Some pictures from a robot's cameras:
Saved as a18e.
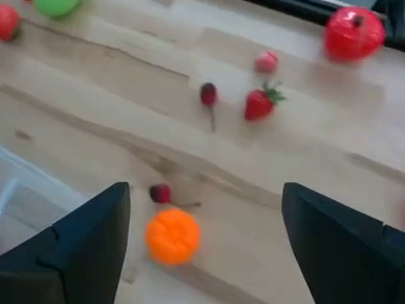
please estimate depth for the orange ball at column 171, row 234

31.3 centimetres.

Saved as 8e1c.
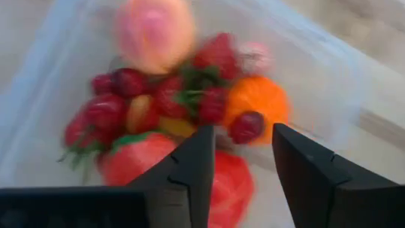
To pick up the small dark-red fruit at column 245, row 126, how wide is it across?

2.8 centimetres.

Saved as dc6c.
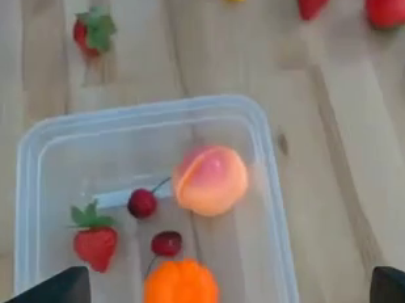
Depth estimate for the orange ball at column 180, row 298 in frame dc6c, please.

27.9 centimetres.

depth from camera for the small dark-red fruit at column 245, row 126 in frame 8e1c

16.9 centimetres.

